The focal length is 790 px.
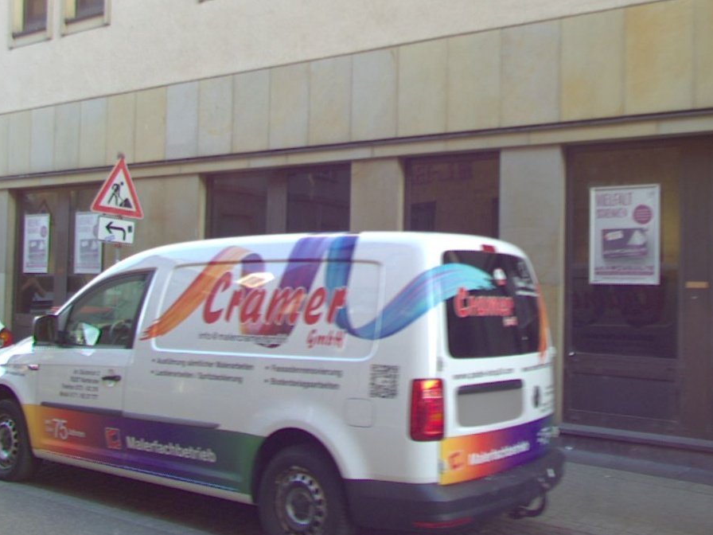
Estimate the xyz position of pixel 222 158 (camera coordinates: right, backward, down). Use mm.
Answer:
(-1643, -9837, -1306)

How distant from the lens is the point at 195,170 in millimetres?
10022

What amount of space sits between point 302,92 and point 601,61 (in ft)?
11.4

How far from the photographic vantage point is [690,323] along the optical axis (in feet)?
21.8

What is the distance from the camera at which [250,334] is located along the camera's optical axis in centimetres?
464

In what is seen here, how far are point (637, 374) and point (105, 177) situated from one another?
295 inches

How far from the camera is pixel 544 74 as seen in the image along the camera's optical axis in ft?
24.0

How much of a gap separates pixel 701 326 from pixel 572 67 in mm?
2529

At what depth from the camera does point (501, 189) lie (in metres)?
7.70

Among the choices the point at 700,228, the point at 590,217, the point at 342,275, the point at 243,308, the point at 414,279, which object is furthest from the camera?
the point at 590,217

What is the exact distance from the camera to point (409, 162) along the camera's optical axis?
8.33 meters

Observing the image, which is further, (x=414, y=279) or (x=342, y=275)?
(x=342, y=275)

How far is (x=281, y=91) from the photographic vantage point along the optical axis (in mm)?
9243

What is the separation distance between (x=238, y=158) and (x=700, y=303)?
5476 millimetres

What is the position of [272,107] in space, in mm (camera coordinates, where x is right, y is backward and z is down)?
(-976, -9318, -1828)

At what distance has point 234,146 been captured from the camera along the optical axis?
31.8ft

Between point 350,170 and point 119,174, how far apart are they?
3.27 m

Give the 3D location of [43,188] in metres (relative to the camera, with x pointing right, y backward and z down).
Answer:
(-4.62, -11.97, -1.15)

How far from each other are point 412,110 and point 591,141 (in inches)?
76.4

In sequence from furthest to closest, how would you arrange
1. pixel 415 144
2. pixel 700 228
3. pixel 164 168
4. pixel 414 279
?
pixel 164 168 → pixel 415 144 → pixel 700 228 → pixel 414 279

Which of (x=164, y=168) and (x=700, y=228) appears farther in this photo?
(x=164, y=168)

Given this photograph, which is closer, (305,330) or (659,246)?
(305,330)

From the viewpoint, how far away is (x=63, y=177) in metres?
11.7
